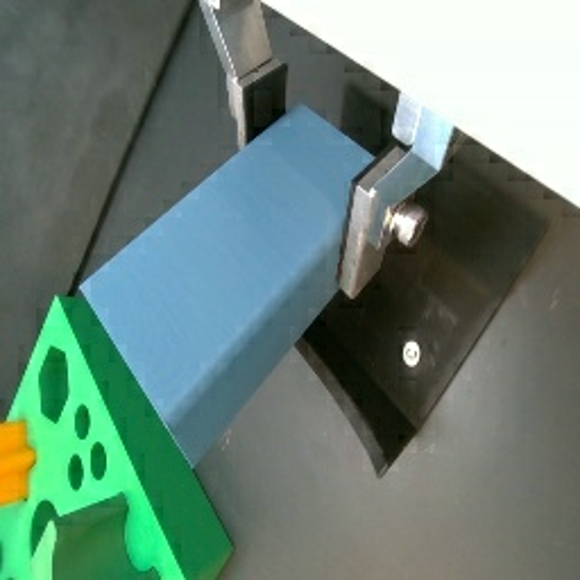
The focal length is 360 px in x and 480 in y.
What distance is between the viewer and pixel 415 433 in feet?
0.65

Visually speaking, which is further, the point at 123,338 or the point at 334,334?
the point at 334,334

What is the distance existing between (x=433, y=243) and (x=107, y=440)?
258 mm

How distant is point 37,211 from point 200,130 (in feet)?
0.63

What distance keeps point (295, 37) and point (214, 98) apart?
0.08m

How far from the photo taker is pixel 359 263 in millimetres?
133

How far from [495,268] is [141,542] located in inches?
10.35

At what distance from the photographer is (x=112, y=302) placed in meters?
0.12

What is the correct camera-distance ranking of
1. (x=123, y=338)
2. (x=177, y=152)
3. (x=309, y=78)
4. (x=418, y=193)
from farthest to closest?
(x=177, y=152) → (x=309, y=78) → (x=418, y=193) → (x=123, y=338)

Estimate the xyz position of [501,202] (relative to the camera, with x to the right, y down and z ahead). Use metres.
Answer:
(0.121, -0.037, 0.195)

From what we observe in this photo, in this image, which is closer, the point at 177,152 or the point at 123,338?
the point at 123,338

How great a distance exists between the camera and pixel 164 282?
0.12m

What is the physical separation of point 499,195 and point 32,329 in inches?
18.15

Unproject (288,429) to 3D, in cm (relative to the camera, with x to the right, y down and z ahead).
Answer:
(0.4, 7.3, 25.1)

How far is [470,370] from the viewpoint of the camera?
7.75 inches

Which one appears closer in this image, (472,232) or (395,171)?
(395,171)

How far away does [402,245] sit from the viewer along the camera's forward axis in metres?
0.21

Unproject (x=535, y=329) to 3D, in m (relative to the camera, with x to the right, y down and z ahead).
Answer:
(0.132, 0.015, 0.184)

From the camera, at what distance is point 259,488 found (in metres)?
0.26

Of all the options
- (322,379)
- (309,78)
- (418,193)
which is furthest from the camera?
(309,78)

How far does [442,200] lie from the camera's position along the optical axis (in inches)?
8.24

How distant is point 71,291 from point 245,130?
33.2 cm

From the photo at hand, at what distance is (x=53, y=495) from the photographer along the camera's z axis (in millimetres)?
304
